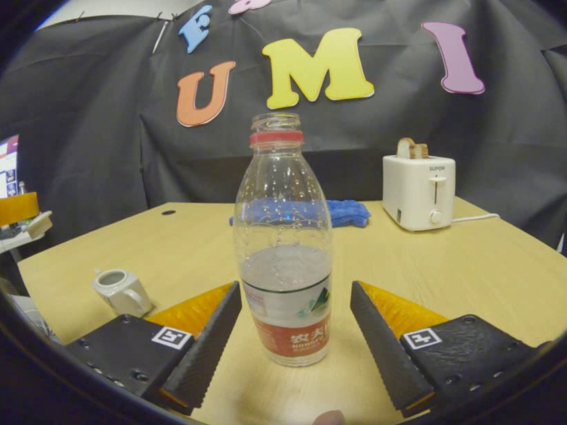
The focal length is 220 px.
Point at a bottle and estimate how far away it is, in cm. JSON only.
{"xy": [280, 213], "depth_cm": 11.2}
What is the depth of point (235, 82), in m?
0.701
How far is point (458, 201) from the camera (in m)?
0.510
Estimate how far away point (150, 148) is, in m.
0.889
